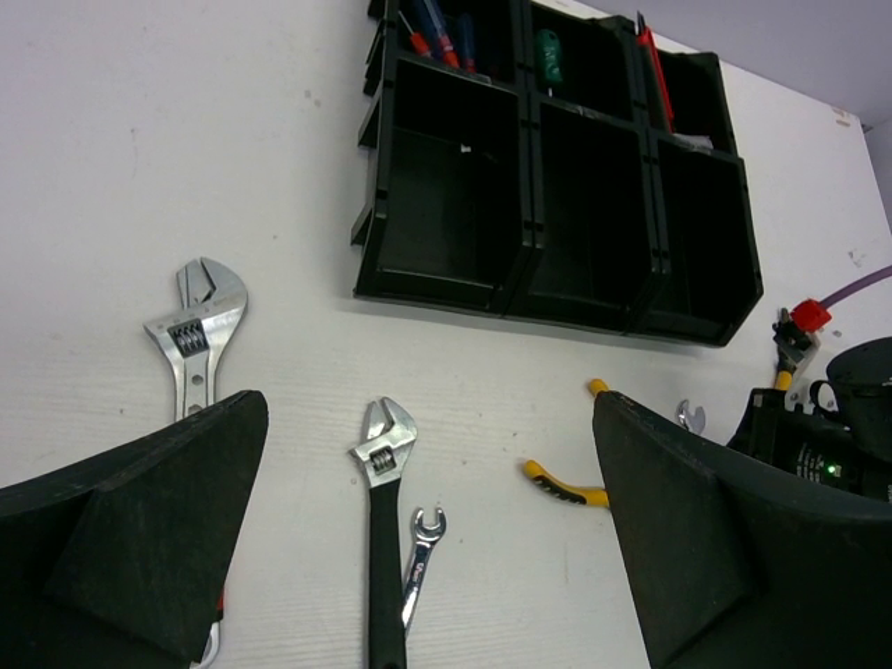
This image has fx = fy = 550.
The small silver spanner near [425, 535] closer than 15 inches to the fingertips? yes
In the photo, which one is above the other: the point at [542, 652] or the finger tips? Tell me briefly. In the photo, the finger tips are above the point at [542, 652].
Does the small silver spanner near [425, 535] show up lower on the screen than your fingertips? Yes.
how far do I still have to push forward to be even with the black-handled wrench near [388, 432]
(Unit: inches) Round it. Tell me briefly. Looks like 5 inches.
